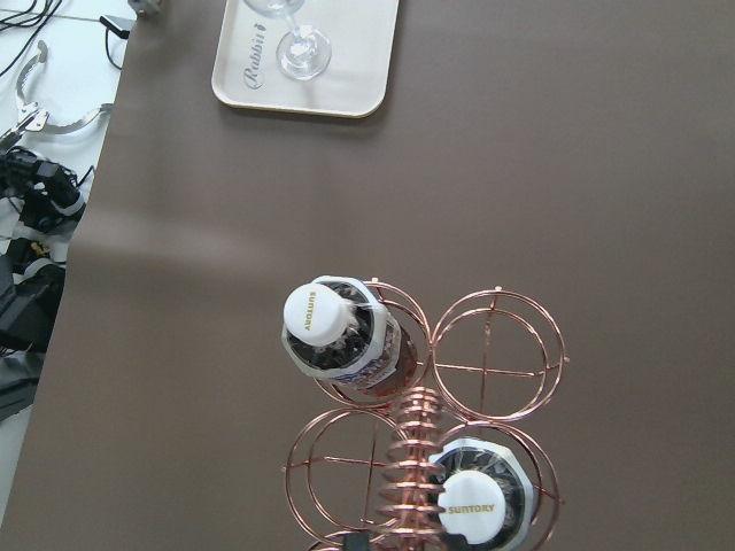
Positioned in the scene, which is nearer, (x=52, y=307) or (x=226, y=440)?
(x=226, y=440)

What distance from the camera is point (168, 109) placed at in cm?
68.1

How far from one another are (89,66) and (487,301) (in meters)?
0.691

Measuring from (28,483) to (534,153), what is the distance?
722mm

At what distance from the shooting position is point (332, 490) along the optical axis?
0.603 meters

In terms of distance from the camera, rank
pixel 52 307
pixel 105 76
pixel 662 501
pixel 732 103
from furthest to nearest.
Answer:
1. pixel 105 76
2. pixel 52 307
3. pixel 732 103
4. pixel 662 501

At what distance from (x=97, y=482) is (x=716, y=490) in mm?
691

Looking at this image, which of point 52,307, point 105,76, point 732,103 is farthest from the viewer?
point 105,76

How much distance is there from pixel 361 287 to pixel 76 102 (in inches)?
27.17

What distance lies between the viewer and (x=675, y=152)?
603 mm

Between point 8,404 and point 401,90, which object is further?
point 8,404

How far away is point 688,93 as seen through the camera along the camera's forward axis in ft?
1.998

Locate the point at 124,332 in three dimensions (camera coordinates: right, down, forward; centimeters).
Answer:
(-29.7, 6.6, 65.1)

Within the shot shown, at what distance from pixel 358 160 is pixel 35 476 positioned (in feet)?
1.797

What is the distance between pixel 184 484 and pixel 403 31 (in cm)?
60.4

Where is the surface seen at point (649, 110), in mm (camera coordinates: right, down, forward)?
(323, -193, 612)

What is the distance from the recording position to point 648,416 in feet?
1.881

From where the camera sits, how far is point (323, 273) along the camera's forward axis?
0.633m

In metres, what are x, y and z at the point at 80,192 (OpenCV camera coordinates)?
(-0.406, -0.122, 0.754)

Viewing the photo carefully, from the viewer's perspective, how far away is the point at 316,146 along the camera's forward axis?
653mm

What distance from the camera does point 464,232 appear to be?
0.620 m

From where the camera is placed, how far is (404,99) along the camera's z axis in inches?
25.49

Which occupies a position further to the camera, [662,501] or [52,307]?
[52,307]
